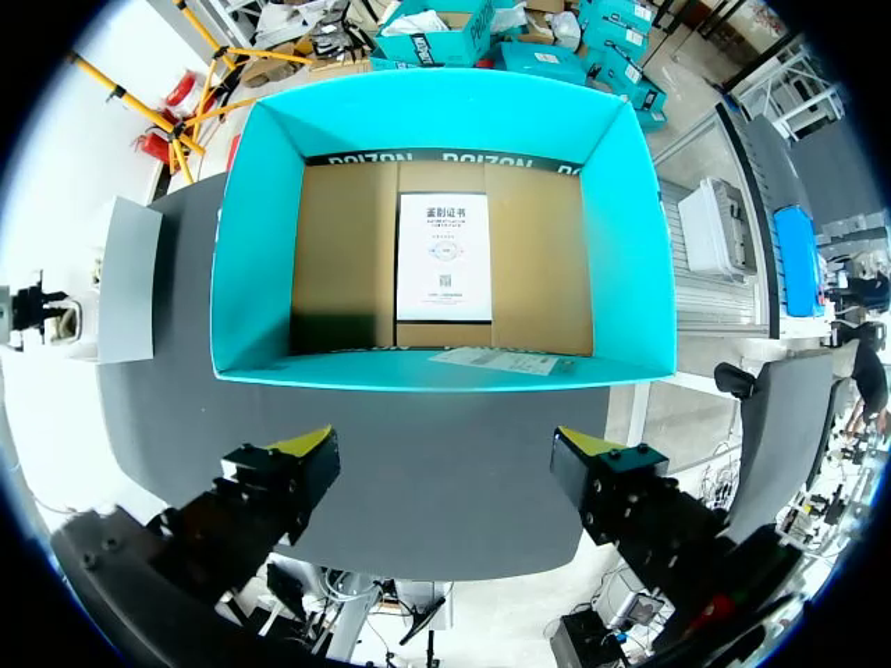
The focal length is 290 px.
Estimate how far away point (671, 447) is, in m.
1.097
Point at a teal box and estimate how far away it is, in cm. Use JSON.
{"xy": [304, 125], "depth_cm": 24.7}
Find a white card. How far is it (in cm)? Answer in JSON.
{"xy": [443, 263], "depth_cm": 34.6}
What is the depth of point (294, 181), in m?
0.311
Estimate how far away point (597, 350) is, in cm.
33.4
